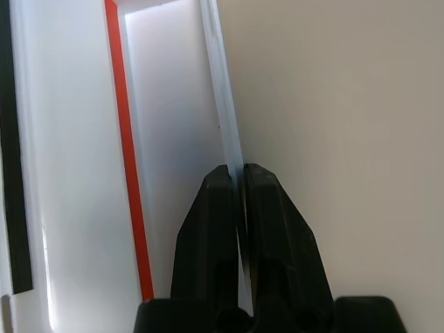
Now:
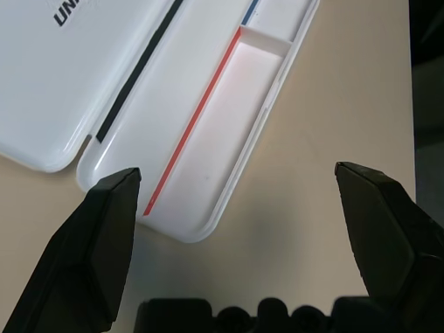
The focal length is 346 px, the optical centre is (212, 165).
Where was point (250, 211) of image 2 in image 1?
out of view
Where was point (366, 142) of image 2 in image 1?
out of view
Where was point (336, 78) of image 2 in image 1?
out of view
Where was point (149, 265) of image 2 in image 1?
out of view
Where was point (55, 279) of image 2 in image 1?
on the gripper
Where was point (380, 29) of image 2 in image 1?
out of view
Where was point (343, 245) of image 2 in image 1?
out of view
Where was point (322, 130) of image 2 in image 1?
out of view
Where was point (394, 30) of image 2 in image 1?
out of view
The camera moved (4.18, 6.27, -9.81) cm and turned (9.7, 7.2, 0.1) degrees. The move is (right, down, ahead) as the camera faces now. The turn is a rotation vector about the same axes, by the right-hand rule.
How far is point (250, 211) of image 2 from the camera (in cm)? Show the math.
In image 1: out of view, so can't triangulate
Estimated depth: about 19.9 cm
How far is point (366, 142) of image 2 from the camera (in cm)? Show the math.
In image 1: out of view, so can't triangulate
Estimated depth: about 21.1 cm
